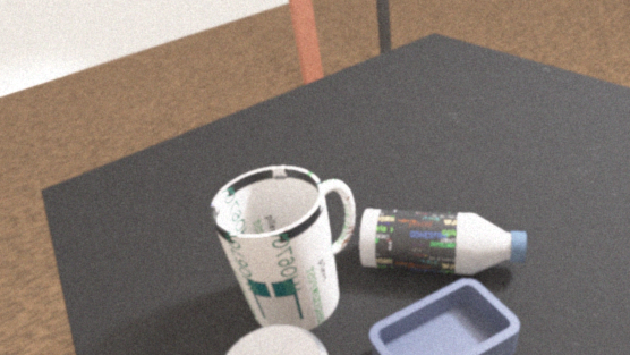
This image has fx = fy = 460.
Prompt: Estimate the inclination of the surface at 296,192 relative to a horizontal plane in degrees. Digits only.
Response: 89

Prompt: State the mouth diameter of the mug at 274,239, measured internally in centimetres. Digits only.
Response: 9

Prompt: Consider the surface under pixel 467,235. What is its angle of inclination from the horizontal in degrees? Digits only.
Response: 31

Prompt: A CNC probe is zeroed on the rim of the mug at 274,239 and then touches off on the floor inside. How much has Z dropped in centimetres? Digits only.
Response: 13

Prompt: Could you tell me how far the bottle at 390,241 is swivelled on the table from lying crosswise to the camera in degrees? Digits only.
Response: 16

